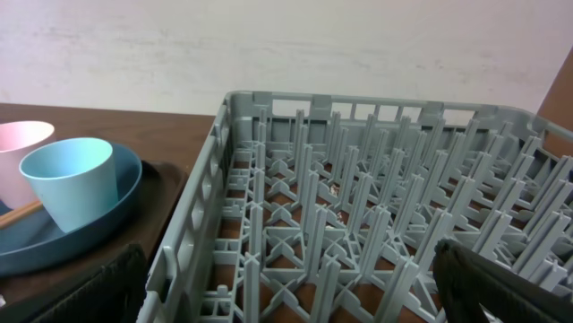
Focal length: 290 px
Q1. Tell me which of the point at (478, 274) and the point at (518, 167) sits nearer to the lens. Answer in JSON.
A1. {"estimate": "point at (478, 274)"}

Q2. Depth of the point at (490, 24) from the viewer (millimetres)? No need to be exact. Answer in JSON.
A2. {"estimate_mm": 518}

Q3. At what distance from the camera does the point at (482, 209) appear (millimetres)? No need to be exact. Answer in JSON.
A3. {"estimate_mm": 312}

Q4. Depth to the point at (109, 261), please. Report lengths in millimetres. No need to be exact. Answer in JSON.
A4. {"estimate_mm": 77}

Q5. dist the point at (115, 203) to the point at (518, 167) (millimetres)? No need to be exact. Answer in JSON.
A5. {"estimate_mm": 444}

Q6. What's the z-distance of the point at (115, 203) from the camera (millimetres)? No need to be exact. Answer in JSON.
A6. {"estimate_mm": 314}

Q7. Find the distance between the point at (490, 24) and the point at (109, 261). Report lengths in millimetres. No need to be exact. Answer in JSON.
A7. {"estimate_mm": 666}

